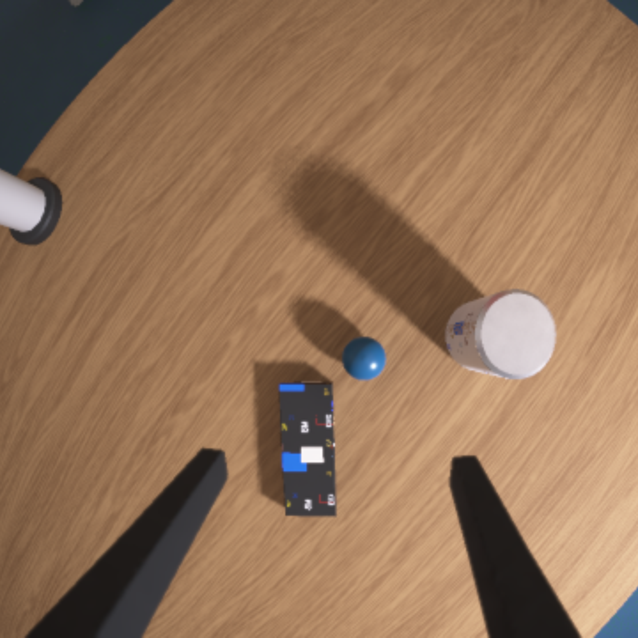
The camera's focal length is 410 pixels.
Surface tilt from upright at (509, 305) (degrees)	89°
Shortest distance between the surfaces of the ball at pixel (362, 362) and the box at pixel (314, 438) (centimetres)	2cm
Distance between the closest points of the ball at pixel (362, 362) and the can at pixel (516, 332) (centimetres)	7cm
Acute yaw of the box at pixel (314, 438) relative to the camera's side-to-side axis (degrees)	89°
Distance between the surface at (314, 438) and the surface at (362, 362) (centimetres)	9cm
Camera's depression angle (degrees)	85°
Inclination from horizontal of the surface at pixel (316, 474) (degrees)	0°
